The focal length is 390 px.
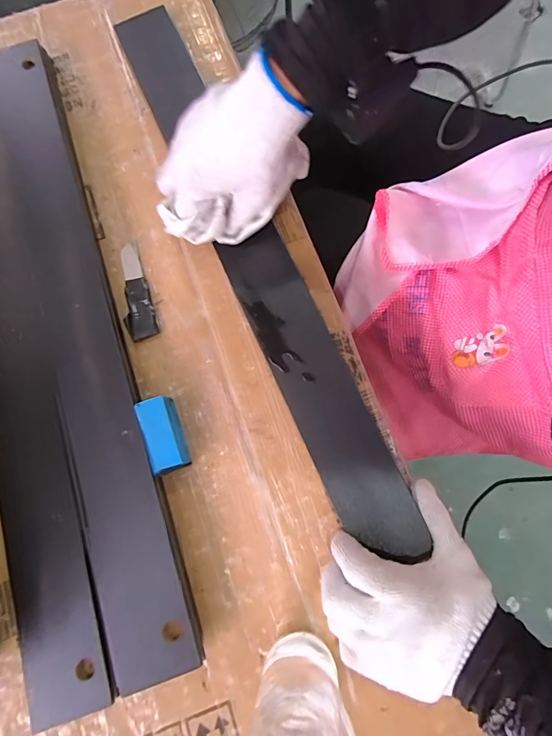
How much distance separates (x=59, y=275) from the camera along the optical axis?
0.386 m

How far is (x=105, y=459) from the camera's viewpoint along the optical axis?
358mm

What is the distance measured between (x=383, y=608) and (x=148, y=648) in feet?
0.574

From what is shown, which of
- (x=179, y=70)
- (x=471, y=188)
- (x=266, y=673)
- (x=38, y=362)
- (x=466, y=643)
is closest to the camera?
(x=466, y=643)

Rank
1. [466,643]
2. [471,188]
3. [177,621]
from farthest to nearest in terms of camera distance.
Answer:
[471,188] > [177,621] > [466,643]

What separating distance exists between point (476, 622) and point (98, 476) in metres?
0.310

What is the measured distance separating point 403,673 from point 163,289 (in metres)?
0.356

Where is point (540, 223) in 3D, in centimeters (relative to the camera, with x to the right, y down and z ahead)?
(24.1, -13.2, 32.6)

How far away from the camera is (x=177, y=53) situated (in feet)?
1.481

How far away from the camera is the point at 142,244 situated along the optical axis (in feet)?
1.267

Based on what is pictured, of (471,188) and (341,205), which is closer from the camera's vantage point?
(471,188)

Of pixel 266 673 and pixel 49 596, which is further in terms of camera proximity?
pixel 49 596

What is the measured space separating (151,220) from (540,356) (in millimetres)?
385

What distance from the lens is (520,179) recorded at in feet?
1.249

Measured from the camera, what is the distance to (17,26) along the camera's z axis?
1.426 feet

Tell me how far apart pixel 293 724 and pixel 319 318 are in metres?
0.282

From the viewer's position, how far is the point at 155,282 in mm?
380

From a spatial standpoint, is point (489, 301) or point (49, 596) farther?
point (489, 301)

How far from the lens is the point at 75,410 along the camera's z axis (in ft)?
1.210

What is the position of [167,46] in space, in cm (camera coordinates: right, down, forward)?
(-12.5, -38.0, 44.2)

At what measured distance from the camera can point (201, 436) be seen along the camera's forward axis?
35.4 cm

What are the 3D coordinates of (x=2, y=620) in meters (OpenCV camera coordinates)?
(-0.216, 0.199, 0.351)

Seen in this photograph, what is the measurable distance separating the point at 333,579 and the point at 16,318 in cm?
35.6
